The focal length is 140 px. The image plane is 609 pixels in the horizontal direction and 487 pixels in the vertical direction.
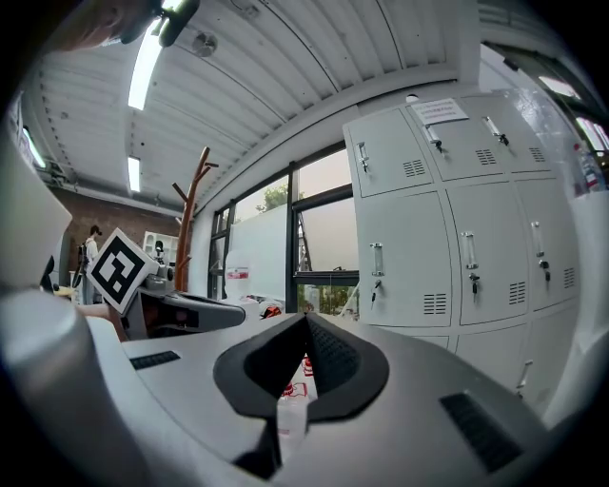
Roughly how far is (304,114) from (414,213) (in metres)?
1.708

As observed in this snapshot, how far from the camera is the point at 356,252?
132.9 centimetres

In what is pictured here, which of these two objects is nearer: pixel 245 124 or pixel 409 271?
pixel 409 271

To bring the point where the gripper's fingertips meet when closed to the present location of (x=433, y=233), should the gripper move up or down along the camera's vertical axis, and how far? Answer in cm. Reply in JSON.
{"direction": "up", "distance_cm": 7.7}

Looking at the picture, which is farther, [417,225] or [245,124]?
[245,124]

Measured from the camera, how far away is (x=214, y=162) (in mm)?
2035

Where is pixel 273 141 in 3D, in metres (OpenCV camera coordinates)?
(-0.419, -1.273, 1.583)

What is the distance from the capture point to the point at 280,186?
81.15 inches

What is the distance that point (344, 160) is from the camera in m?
1.484

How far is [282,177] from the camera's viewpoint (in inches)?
80.04

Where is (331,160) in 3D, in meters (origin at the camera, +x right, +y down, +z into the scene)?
(0.305, -0.993, 1.604)

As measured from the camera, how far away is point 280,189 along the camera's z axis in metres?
2.043

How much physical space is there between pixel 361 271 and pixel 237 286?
113.9 centimetres

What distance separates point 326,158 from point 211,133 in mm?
1631

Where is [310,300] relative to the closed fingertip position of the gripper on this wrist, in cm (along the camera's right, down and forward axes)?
(5.5, 62.9, 149.0)

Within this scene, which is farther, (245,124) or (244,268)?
(245,124)

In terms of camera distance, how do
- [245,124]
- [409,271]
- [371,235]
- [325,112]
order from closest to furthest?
[409,271] → [371,235] → [325,112] → [245,124]

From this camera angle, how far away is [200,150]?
5.654ft

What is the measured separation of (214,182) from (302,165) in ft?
6.604

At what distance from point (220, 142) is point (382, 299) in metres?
2.546

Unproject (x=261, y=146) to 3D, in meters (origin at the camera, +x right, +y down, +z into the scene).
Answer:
(-0.625, -1.304, 1.722)

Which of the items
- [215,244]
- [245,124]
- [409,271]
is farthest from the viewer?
[215,244]

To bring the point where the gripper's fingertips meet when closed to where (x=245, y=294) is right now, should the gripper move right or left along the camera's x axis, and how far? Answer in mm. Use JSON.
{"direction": "left", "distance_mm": 563}

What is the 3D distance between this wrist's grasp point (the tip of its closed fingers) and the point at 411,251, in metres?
0.431

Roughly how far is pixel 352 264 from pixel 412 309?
1005mm

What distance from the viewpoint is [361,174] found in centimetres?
52.5

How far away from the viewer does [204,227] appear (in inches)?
120.89
